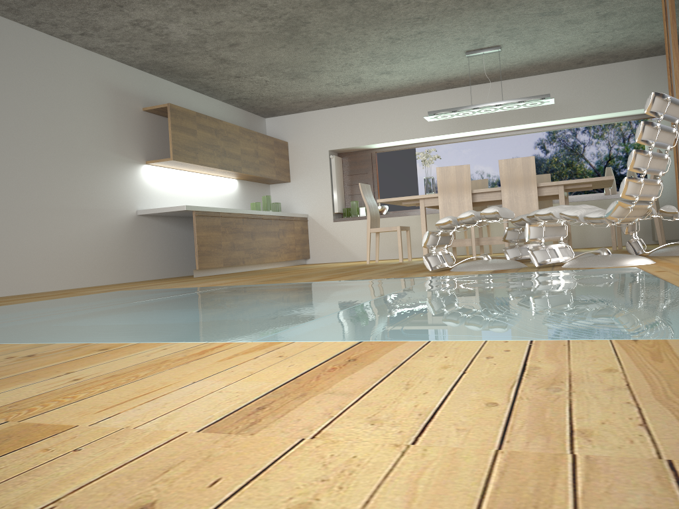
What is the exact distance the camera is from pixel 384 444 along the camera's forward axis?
2.11ft

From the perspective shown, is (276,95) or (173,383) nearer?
(173,383)

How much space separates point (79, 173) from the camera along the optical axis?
19.3ft

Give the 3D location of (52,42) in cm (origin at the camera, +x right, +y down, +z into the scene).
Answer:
(-277, -187, 567)

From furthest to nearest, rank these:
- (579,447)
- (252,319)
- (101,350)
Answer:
(252,319) > (101,350) > (579,447)

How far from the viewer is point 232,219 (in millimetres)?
7317

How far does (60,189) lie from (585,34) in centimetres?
586

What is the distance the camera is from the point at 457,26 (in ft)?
20.1

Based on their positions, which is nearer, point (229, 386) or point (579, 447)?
point (579, 447)

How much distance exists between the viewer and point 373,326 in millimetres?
1592

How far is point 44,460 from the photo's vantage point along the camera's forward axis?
0.66 meters

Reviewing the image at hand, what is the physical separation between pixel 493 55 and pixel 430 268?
13.4 ft

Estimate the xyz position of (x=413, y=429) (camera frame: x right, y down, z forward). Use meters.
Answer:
(0.09, 0.23, 0.69)

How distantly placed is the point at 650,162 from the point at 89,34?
199 inches

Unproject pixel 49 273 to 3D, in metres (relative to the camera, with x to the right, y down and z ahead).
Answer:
(-2.69, 0.34, 5.45)

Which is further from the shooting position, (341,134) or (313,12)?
(341,134)

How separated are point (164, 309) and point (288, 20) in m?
3.91

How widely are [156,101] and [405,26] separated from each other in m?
3.12

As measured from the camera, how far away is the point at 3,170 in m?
5.08

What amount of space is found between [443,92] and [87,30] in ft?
16.4

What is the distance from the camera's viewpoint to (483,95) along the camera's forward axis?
848cm

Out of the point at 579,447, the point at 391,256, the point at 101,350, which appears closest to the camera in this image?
the point at 579,447

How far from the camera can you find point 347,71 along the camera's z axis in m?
7.44
